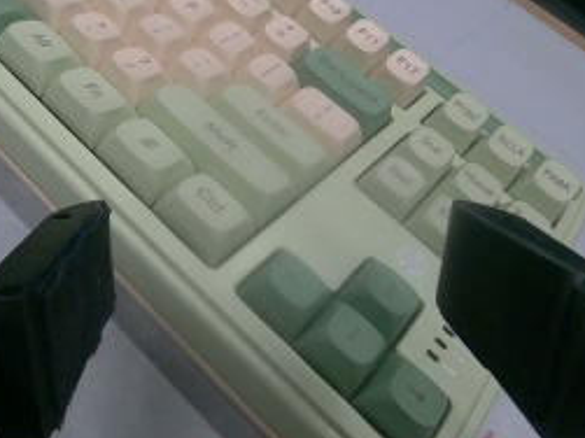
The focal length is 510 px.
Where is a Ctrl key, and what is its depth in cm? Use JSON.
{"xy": [201, 213], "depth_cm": 12.8}
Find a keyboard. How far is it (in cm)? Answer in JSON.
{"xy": [185, 87], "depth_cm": 15.8}
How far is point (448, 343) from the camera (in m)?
0.135
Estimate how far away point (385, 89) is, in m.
0.186
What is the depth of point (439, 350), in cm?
13.3
